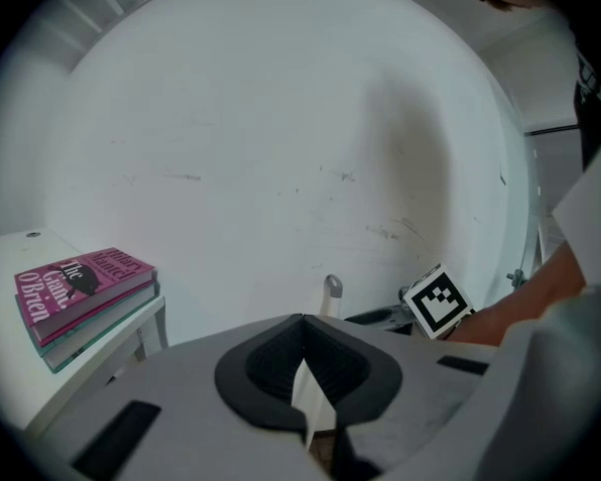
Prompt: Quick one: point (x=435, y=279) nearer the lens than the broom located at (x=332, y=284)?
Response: yes

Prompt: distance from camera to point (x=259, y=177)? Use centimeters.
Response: Approximately 24.6 cm.

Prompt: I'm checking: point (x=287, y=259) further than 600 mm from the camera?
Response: no

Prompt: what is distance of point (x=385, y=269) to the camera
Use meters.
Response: It's 0.299 m away.

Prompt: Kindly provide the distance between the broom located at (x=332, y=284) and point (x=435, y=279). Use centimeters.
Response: It comes to 18.0 cm.

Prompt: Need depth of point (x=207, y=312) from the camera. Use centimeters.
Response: 27.4 cm from the camera.

